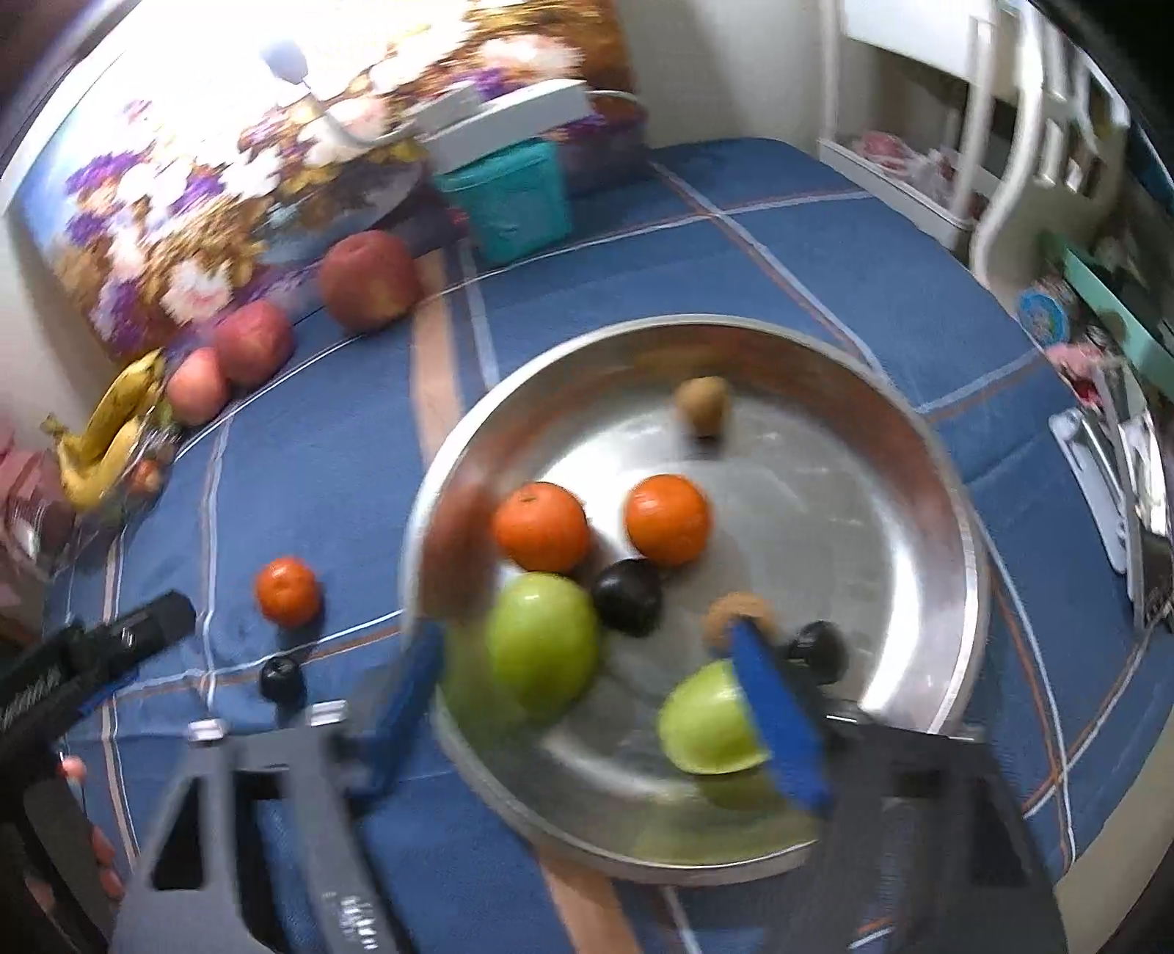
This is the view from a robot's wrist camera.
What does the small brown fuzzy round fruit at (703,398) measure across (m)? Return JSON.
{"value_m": 0.024}
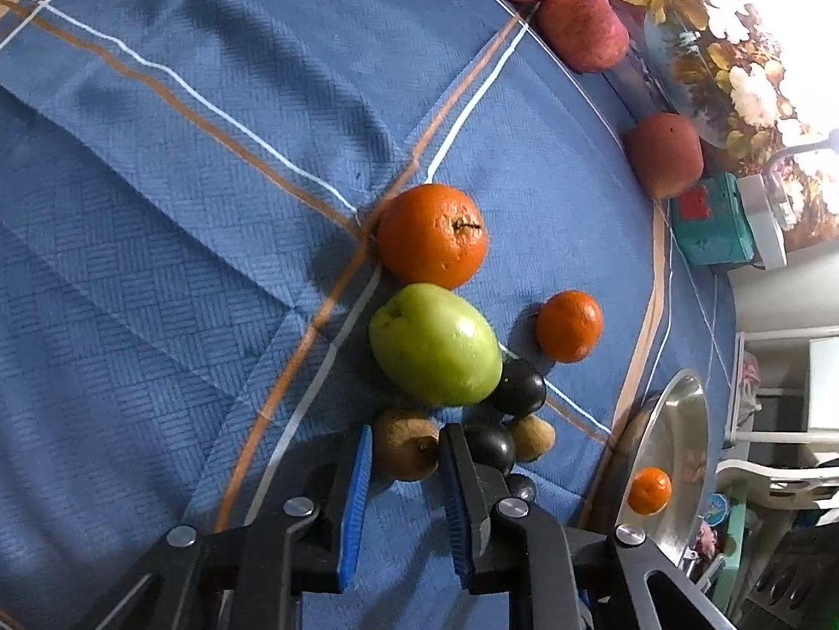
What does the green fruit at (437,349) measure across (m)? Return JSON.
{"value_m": 0.047}
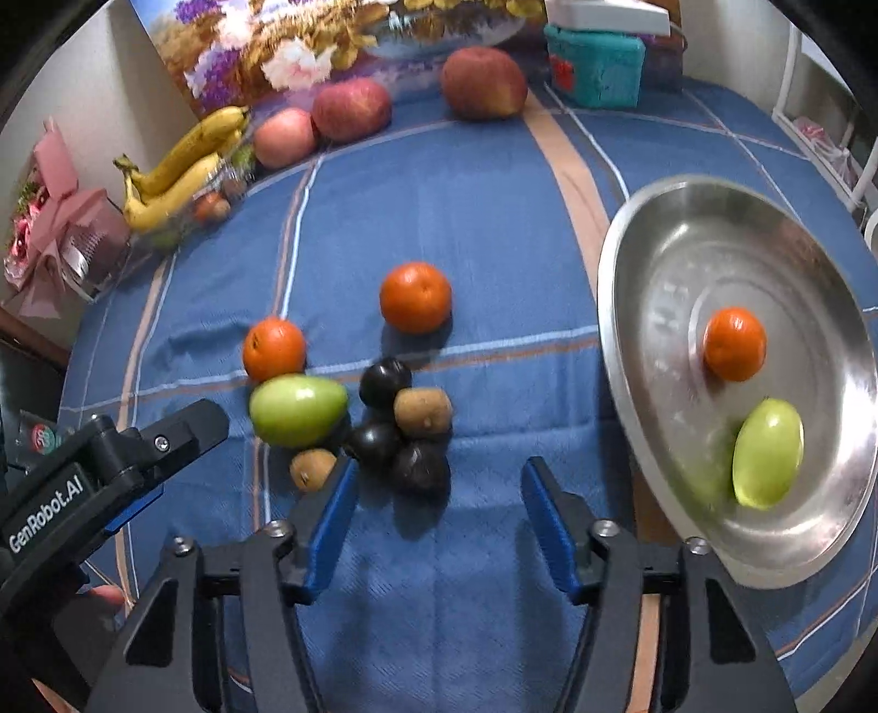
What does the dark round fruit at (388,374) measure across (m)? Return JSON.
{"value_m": 0.019}
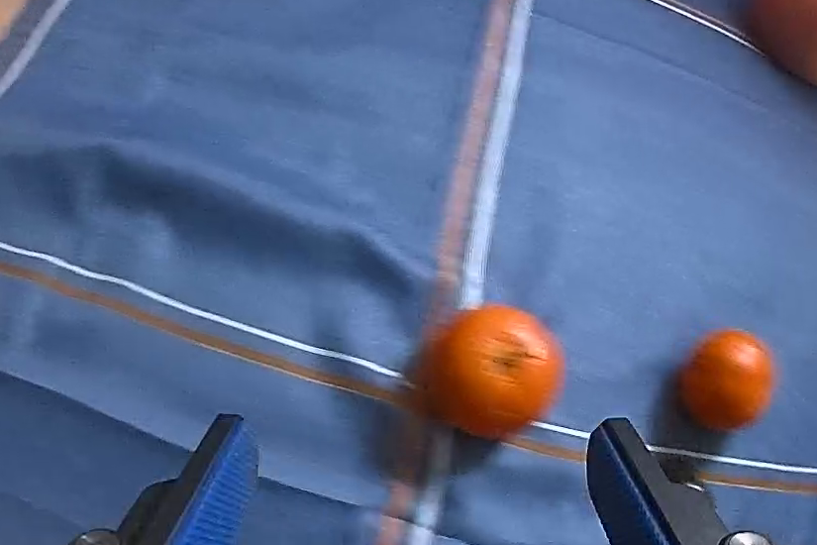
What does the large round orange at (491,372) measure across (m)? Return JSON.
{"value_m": 0.039}
